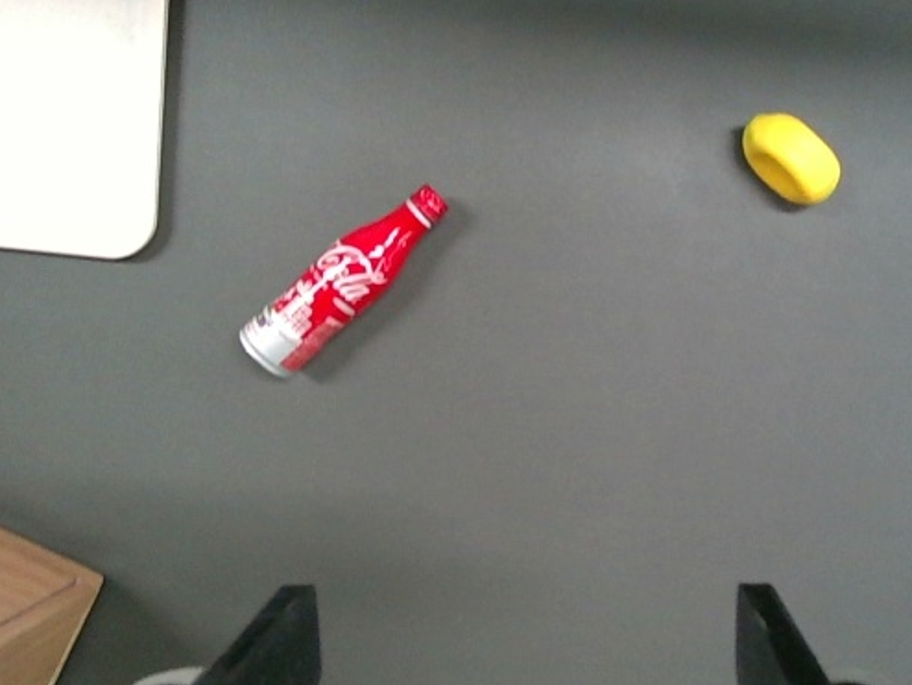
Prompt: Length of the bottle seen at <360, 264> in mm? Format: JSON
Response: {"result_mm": 190}

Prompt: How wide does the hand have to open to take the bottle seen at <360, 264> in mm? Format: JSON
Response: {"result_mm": 51}

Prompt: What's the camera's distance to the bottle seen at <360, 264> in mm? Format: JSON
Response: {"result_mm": 543}

